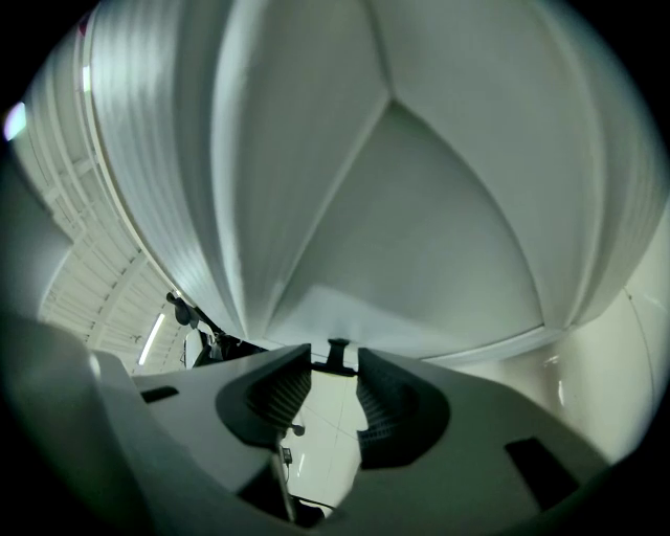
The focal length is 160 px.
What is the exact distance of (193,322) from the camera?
0.91m

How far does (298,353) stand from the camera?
0.08 metres

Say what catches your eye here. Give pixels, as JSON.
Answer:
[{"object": "small black knob", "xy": [338, 355]}]
